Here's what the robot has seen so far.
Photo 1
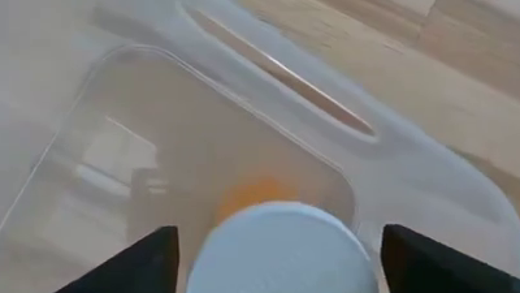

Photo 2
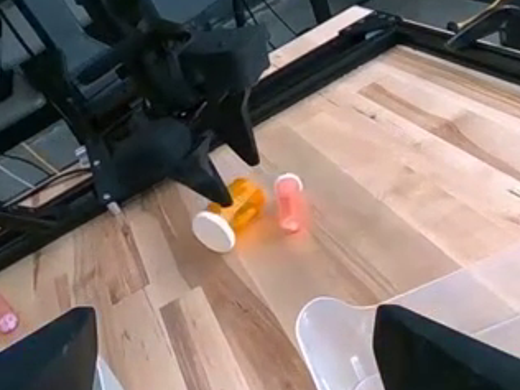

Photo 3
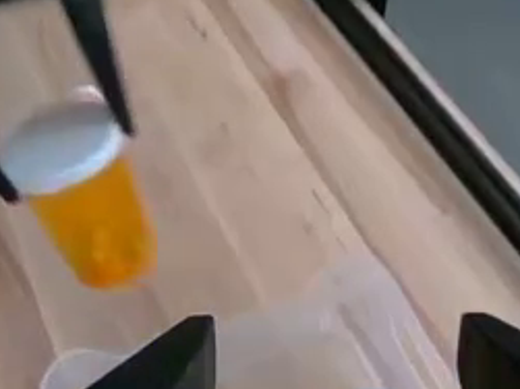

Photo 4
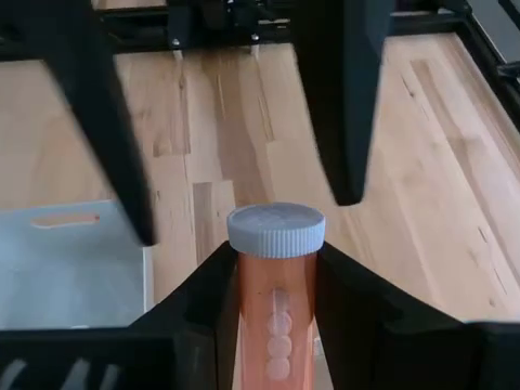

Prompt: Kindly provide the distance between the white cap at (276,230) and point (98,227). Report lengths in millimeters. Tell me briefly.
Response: approx 261 millimeters

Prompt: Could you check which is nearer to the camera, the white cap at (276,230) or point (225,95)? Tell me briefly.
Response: I'd say the white cap at (276,230).

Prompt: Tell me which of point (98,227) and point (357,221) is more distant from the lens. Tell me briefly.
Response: I think point (357,221).

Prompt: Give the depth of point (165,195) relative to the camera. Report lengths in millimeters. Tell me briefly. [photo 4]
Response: Roughly 375 millimeters from the viewpoint.

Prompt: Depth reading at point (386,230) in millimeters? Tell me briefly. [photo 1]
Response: Roughly 104 millimeters from the viewpoint.

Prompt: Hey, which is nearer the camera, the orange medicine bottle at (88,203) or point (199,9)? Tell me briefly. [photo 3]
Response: Should be the orange medicine bottle at (88,203).

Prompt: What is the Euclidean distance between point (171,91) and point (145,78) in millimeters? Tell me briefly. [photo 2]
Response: Looks like 26 millimeters.

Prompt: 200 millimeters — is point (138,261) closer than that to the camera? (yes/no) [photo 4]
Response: no

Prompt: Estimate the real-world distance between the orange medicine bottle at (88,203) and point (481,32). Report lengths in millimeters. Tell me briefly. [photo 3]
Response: Roughly 1957 millimeters in a straight line.

